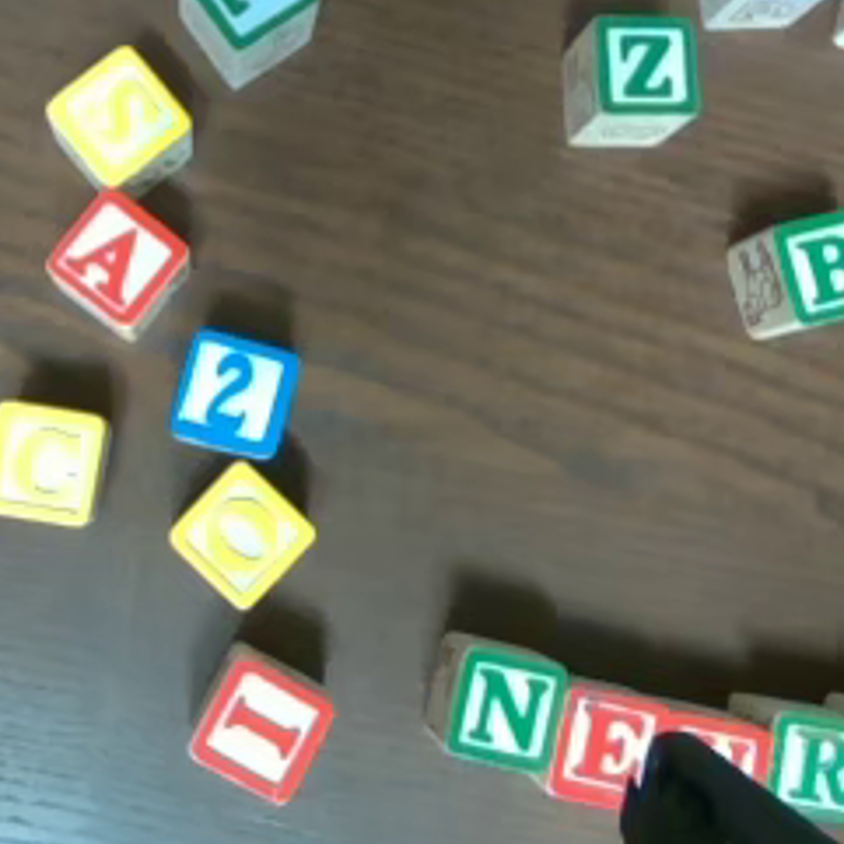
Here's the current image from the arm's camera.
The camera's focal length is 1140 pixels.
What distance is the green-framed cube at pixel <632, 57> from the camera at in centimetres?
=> About 32.8 cm from the camera.
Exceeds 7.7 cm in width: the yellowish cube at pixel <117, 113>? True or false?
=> false
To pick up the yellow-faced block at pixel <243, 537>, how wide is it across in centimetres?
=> 2.9 cm or so.
